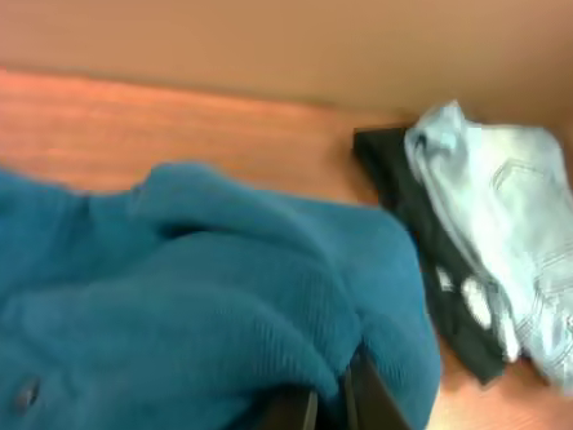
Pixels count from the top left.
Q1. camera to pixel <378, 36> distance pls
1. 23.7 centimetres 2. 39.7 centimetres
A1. 2.

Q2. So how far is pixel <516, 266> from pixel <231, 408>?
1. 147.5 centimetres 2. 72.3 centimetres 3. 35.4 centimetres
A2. 3.

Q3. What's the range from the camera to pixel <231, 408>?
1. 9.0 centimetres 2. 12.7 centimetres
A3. 1.

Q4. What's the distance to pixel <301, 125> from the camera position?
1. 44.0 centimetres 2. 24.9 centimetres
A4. 1.

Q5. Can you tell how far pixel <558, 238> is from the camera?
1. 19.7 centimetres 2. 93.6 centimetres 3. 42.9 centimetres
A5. 3.

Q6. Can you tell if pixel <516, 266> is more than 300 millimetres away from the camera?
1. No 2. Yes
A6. 2.

